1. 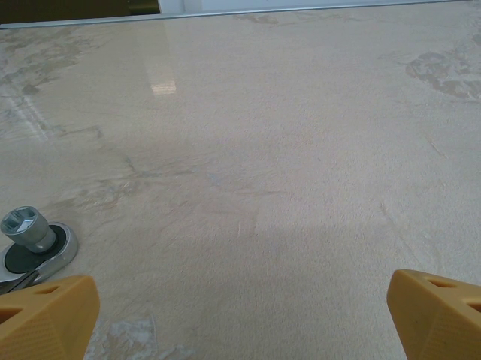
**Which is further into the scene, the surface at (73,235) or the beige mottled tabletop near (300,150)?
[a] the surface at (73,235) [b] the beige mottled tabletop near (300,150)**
b

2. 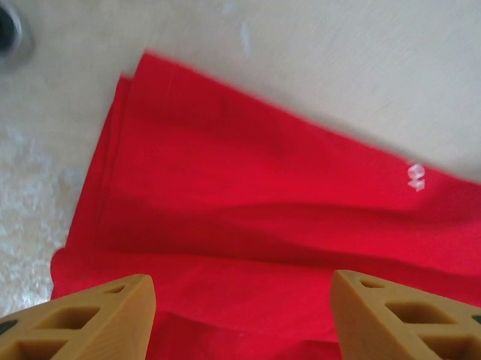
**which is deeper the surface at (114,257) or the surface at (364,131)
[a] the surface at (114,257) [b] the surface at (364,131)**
b

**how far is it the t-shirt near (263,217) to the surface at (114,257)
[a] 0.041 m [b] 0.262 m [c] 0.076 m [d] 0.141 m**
c

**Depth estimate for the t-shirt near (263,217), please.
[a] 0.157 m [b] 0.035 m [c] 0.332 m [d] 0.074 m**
a

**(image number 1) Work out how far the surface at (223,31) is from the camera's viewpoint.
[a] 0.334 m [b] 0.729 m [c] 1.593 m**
a

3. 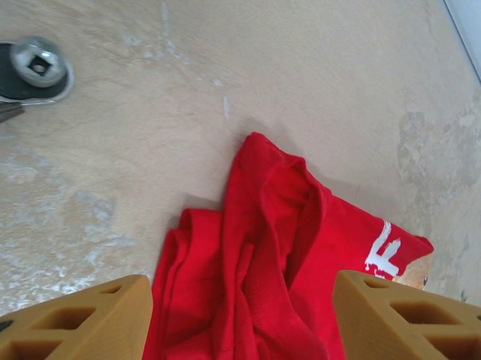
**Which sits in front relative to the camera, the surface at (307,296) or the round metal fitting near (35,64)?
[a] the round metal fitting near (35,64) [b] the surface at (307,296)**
a

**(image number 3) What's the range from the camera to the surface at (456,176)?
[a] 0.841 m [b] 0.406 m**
b

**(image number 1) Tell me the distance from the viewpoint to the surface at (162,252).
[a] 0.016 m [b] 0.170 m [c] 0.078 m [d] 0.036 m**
b

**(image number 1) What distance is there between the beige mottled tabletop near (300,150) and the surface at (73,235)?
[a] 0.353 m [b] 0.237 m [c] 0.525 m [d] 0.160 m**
d

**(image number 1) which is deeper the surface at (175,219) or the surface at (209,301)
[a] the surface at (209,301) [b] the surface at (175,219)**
b

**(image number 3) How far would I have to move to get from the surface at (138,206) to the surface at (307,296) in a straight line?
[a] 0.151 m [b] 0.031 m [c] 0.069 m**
a

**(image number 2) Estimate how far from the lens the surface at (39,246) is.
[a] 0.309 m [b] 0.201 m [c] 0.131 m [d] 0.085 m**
c

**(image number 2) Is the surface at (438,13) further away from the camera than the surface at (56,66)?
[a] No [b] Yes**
b

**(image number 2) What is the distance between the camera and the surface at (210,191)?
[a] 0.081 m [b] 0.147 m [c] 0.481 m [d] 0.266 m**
b

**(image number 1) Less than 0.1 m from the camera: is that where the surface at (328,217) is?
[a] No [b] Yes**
a

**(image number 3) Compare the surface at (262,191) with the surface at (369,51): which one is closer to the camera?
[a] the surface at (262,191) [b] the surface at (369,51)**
a

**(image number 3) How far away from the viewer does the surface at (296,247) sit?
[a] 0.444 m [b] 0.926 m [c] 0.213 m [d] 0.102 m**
c

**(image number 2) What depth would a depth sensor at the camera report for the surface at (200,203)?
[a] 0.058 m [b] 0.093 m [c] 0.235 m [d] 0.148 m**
d

